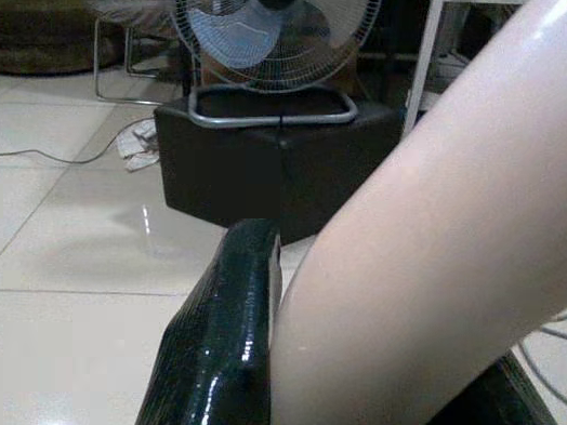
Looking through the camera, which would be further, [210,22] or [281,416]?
[210,22]

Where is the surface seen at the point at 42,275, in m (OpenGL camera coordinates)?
(-0.512, -0.133, -0.926)

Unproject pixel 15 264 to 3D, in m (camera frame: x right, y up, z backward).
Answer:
(-0.584, -0.113, -0.948)

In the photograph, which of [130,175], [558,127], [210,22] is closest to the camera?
[558,127]

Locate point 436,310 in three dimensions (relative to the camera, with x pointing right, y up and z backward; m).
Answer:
(0.022, -0.014, -0.063)

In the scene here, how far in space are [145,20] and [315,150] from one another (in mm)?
954

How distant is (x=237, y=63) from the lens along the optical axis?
33.92 inches

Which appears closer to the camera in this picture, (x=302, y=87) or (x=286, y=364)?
(x=286, y=364)

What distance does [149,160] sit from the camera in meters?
1.298

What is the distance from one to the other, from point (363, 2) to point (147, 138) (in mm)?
772

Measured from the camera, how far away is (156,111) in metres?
0.973

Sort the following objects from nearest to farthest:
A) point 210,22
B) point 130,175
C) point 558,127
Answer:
1. point 558,127
2. point 210,22
3. point 130,175

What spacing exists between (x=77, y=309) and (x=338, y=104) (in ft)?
2.303

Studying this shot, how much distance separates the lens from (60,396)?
28.42 inches

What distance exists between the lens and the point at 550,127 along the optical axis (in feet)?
0.172

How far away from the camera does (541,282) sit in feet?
0.202

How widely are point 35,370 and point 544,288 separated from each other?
2.874ft

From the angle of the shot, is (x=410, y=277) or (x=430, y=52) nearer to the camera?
(x=410, y=277)

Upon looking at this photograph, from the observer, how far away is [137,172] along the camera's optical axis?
1.254m

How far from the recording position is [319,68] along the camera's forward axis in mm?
894

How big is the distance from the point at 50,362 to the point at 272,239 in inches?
32.54

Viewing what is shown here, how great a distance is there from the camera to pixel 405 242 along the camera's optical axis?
0.062 m

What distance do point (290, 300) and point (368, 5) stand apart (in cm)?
89.9
